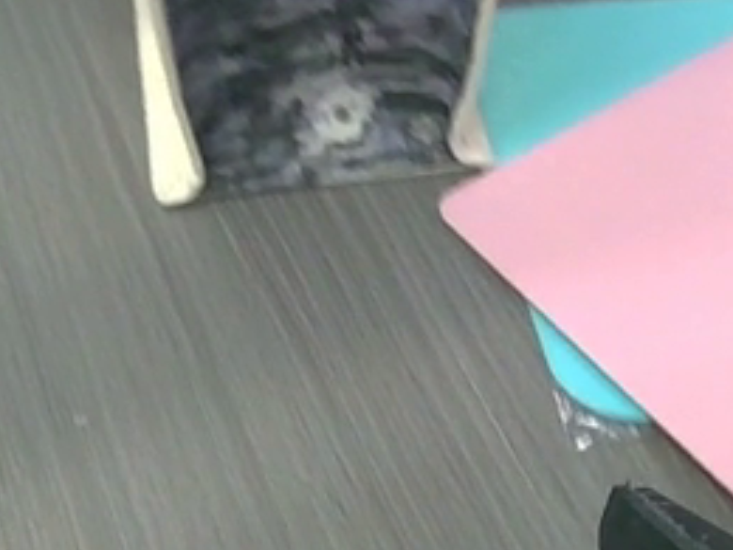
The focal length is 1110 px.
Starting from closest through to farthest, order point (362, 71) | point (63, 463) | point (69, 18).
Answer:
point (63, 463) < point (362, 71) < point (69, 18)

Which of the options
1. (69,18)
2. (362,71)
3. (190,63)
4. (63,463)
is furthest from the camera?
(69,18)

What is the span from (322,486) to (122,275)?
0.134 m

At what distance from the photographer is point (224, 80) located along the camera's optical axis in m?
0.486

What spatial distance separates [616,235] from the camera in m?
0.507

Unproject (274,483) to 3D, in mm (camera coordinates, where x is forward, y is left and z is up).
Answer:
(424, 36, -81)

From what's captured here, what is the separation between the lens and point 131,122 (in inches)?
21.16

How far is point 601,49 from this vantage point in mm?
586

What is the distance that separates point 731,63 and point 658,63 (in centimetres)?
3.8

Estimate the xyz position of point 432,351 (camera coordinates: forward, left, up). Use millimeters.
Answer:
(466, -27, -33)

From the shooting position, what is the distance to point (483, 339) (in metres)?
0.472

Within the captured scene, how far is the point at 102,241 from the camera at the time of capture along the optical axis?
0.492 metres

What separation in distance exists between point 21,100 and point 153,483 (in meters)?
0.223

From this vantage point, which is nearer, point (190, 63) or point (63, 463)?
point (63, 463)

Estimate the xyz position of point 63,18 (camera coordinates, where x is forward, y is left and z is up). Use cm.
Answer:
(58.0, 15.8, 13.2)

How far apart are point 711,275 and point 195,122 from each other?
0.777ft

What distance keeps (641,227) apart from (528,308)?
0.231 feet

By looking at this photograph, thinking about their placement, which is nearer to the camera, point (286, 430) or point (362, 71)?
point (286, 430)

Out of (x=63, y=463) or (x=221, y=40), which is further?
(x=221, y=40)

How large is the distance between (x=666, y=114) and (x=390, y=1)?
0.539 feet

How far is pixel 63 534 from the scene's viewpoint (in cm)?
40.5

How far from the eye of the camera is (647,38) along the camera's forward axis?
0.592 metres

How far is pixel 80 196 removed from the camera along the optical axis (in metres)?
0.508
